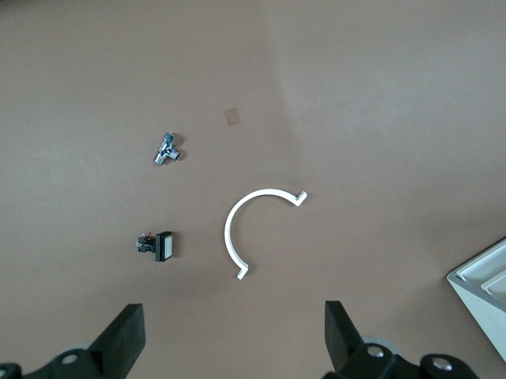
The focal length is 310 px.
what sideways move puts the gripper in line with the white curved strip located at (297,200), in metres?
Right by 0.085 metres
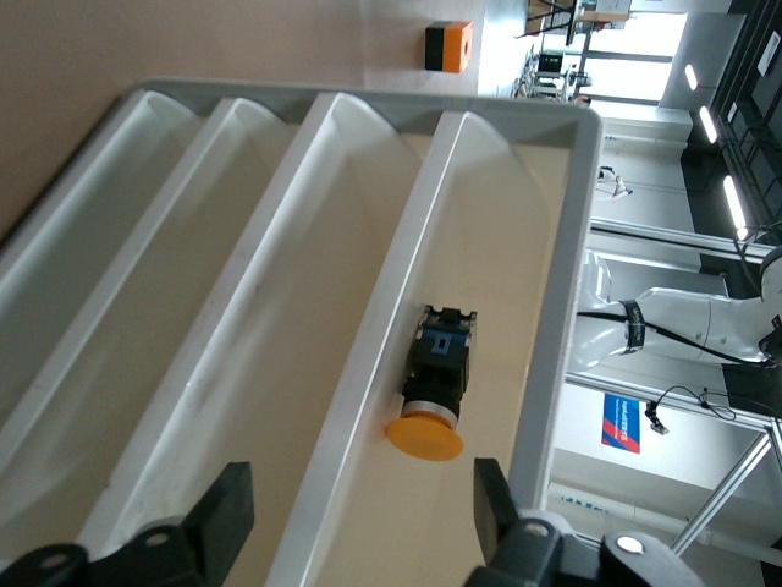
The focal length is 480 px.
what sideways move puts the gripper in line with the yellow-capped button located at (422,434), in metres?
Right by 0.023 metres
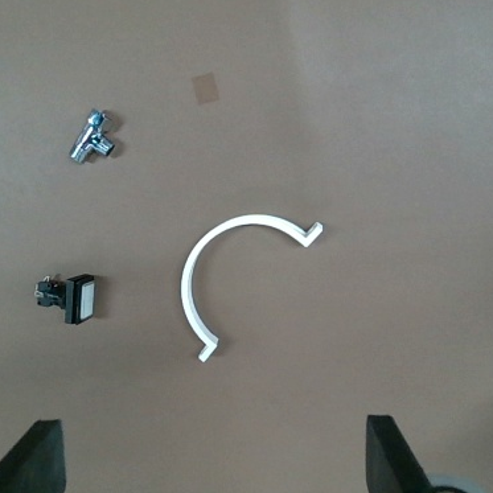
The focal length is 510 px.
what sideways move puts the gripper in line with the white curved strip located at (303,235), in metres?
Right by 0.066 metres
